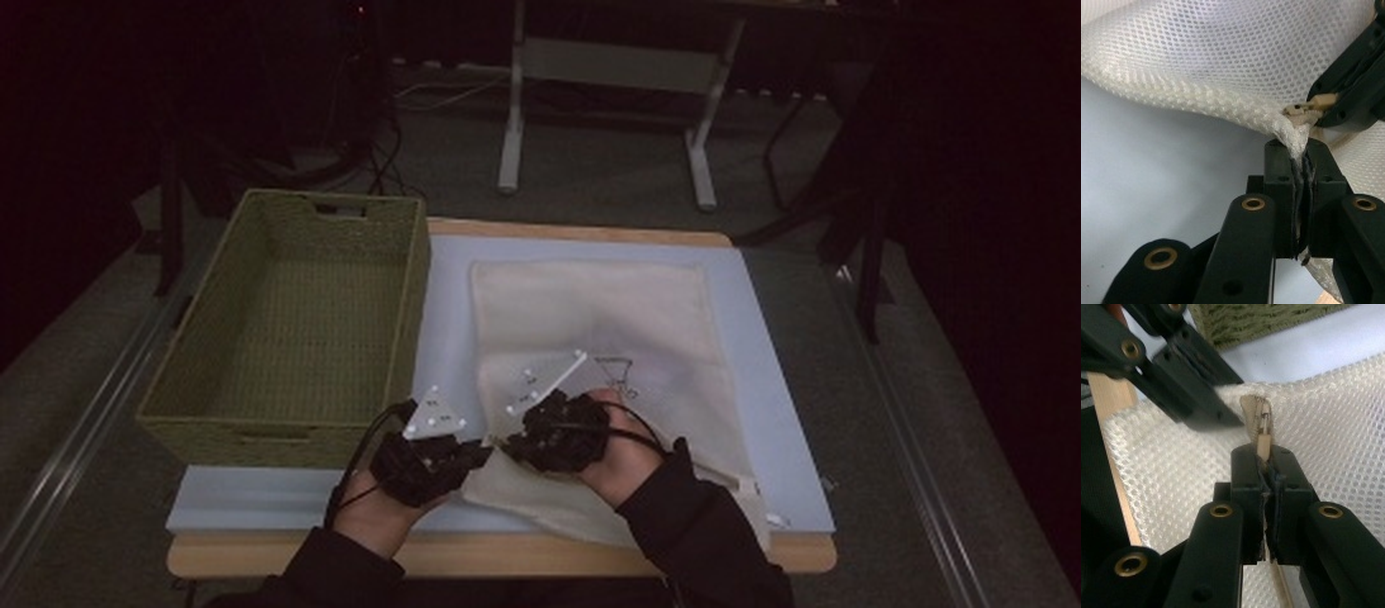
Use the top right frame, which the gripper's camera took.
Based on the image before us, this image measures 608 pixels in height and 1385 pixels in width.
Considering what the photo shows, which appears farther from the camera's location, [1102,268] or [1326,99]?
[1102,268]

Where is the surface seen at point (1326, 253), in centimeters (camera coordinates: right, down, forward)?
(2.7, 3.0, 7.7)

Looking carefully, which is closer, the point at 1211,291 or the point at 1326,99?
the point at 1211,291

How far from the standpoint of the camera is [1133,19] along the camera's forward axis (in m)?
0.180

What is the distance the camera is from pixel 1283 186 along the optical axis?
0.257 feet

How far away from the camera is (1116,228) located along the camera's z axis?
0.625ft

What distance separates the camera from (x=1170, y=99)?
0.125 meters

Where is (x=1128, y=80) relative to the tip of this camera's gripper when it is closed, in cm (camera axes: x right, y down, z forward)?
(-7.7, -4.5, 3.9)

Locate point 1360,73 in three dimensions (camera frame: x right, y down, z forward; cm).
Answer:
(4.7, -2.9, 9.7)

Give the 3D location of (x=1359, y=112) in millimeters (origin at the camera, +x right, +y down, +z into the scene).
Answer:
(48, -15, 99)

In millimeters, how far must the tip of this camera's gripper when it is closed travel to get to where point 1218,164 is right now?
107

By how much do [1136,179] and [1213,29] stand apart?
117 mm

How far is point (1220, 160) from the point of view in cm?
21.4

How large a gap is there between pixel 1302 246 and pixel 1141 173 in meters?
0.153

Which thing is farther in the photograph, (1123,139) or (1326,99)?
(1123,139)

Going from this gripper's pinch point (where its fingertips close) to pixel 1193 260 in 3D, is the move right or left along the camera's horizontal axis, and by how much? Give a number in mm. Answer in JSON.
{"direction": "left", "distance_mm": 32}

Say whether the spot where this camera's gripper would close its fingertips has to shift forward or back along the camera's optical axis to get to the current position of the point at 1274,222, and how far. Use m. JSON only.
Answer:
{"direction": "back", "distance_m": 0.046}

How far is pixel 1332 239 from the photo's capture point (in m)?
0.076

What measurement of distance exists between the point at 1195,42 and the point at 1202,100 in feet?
0.287

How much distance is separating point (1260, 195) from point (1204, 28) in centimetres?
14.6

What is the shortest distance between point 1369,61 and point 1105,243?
18.3cm

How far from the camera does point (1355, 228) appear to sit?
6.0 centimetres

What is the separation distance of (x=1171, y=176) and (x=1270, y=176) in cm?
13.8

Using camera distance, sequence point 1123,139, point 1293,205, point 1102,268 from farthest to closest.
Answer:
point 1123,139
point 1102,268
point 1293,205

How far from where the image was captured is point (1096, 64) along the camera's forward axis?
0.169 metres

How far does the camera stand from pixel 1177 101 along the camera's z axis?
0.401ft

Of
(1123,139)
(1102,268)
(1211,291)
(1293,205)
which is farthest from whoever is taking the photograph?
(1123,139)
